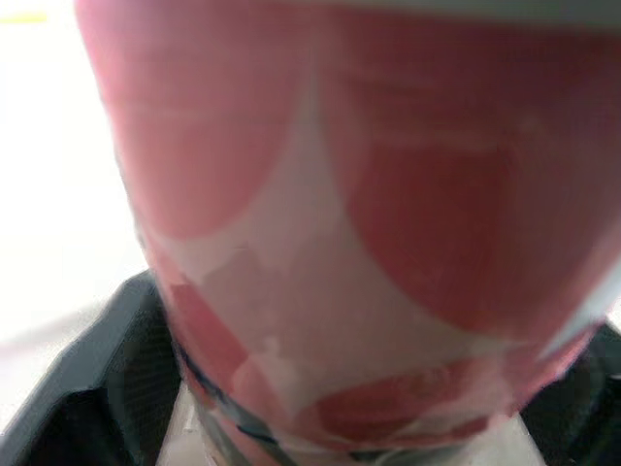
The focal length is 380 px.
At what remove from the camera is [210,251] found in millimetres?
58

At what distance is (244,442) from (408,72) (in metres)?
0.065

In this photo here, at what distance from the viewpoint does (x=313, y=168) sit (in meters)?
0.051

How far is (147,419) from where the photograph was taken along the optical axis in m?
0.067

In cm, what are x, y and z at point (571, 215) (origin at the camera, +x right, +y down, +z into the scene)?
(3.7, -0.2, 5.4)

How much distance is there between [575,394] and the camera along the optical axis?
6.3cm

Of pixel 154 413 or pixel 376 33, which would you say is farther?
pixel 154 413

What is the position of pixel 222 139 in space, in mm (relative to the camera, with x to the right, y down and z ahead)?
(-12, -12, 51)

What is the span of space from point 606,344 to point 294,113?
61mm

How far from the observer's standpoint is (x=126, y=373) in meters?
0.061

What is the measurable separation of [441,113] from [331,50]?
16 millimetres

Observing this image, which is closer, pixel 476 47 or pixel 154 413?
pixel 476 47

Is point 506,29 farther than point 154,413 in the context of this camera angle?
No

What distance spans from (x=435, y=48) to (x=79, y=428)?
7.2 cm

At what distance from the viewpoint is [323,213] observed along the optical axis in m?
0.052

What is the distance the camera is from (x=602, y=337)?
6.2cm

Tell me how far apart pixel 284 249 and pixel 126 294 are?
3.7 centimetres

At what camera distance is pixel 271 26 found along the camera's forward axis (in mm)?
44

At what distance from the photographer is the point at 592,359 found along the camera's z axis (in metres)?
0.060

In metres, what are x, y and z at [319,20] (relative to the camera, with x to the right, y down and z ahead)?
(0.001, -0.025, 0.045)
